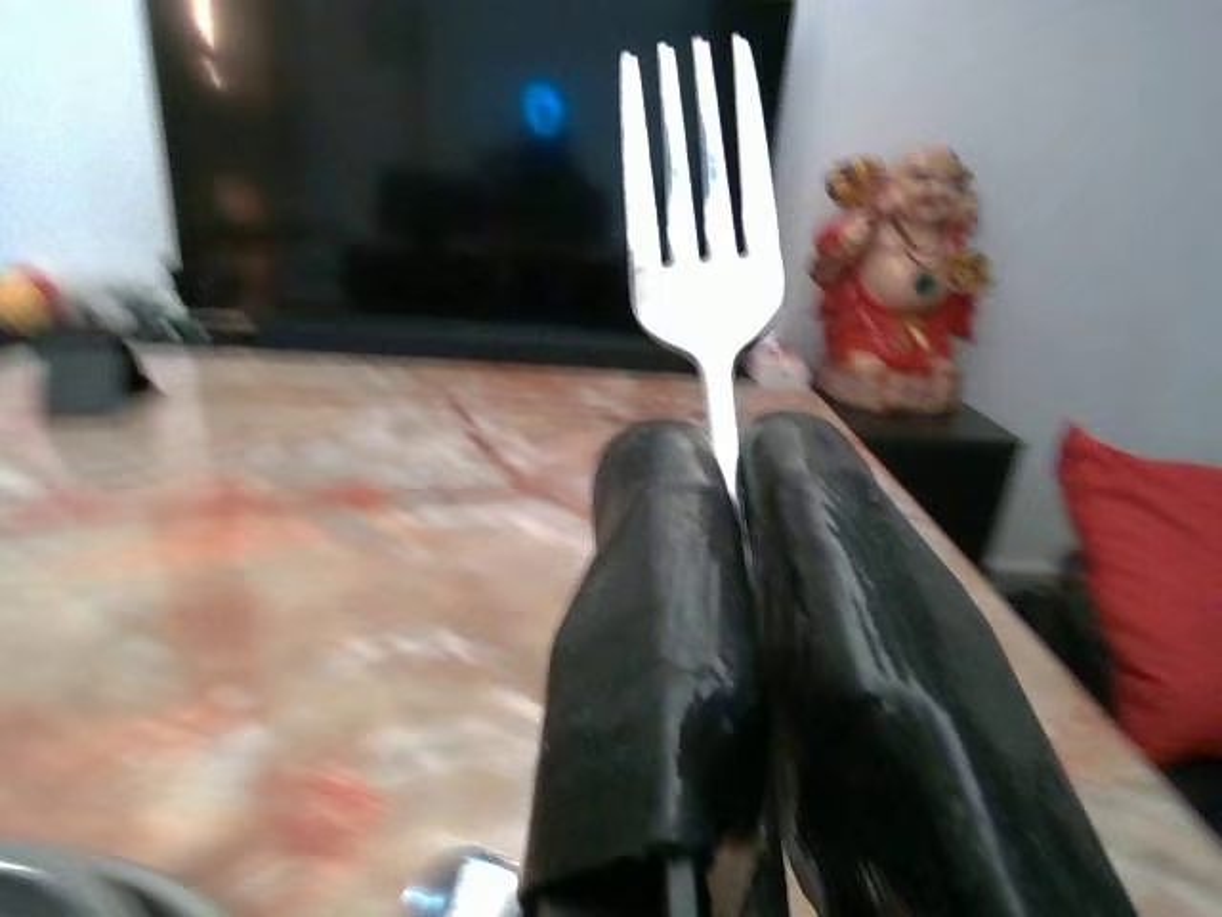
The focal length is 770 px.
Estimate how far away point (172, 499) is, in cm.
52.1
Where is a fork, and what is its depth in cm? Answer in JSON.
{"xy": [707, 304], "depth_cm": 11.7}
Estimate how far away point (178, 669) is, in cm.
35.6
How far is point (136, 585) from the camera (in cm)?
42.0
